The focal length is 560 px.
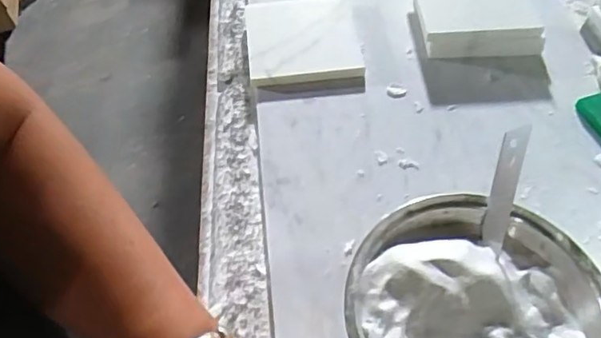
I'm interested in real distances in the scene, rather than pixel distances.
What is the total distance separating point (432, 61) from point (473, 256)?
0.674 ft

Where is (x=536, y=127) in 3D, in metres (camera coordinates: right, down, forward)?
(0.189, -0.034, 0.448)

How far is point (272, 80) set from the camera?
48.3 centimetres

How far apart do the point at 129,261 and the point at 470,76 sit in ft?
1.071

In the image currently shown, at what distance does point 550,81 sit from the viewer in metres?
0.474

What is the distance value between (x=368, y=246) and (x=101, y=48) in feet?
4.957

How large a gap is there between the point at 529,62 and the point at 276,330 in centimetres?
31.6

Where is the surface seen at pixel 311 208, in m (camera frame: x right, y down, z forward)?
(0.008, 0.028, 0.418)

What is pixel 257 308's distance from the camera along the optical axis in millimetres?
386

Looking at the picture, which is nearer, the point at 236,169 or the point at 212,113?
the point at 236,169

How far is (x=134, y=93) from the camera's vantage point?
154.6 centimetres

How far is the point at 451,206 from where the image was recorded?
0.375 m

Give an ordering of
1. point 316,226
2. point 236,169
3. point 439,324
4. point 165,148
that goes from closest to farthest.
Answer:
1. point 439,324
2. point 316,226
3. point 236,169
4. point 165,148

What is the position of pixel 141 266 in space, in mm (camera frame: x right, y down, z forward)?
(-90, 54, 318)

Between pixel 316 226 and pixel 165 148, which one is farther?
pixel 165 148

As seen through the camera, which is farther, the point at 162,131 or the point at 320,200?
the point at 162,131

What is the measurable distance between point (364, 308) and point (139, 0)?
1613 mm

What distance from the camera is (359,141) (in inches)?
17.68

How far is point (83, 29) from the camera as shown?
1.700 meters

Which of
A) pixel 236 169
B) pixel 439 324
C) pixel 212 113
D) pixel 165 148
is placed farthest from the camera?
pixel 165 148

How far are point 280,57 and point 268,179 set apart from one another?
0.399 ft

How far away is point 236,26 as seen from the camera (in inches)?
21.46

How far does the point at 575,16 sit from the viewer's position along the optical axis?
52.7 centimetres
